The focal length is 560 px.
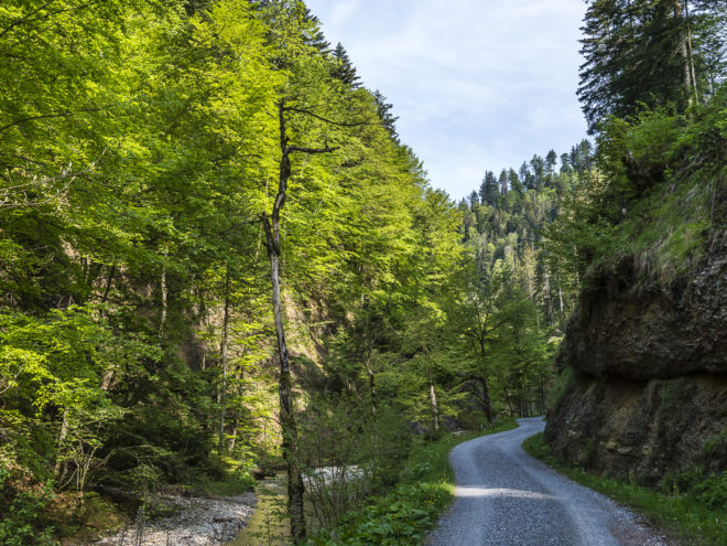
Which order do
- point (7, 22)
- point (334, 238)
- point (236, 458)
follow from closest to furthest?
point (7, 22) < point (236, 458) < point (334, 238)

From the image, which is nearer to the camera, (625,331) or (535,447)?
(625,331)

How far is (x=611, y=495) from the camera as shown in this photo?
44.9 ft

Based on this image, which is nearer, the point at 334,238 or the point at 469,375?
the point at 334,238

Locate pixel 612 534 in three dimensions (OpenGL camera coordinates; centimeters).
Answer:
(433, -453, -1010)

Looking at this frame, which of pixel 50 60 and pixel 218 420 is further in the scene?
pixel 218 420

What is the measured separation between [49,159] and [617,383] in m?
16.9

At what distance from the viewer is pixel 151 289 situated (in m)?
20.5

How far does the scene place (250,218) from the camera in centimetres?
1632

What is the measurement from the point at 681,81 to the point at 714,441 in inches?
633

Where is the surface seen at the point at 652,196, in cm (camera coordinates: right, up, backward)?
(891, 238, -1745)

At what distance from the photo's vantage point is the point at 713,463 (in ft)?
39.1

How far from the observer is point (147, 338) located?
1429 centimetres

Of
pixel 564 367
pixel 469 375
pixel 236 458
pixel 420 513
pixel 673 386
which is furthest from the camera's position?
pixel 469 375

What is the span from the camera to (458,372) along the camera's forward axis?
33058mm

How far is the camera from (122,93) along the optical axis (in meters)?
11.6

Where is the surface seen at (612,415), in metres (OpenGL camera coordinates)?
(7.54, -4.27, -17.41)

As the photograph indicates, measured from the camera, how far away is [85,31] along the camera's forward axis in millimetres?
9874

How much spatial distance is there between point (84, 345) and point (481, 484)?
10.7 m

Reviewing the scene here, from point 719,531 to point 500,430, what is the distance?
2734 centimetres

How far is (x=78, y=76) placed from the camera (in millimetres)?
9734

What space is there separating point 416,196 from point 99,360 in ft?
85.0

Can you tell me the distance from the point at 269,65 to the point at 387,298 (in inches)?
469
